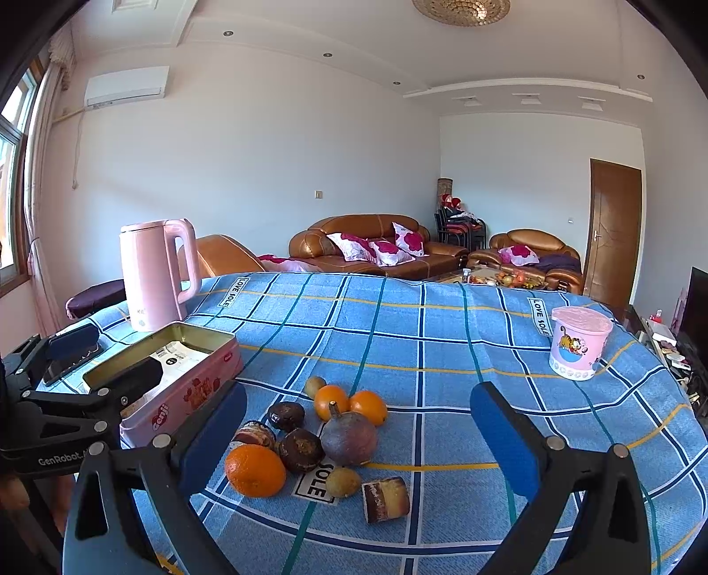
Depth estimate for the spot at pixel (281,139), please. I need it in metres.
2.330

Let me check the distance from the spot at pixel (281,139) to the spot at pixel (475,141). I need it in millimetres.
3179

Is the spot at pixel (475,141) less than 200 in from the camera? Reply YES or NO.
YES

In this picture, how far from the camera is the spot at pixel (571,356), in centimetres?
28.6

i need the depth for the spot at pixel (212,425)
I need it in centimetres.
7.3

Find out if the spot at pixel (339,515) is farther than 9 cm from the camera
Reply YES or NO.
YES

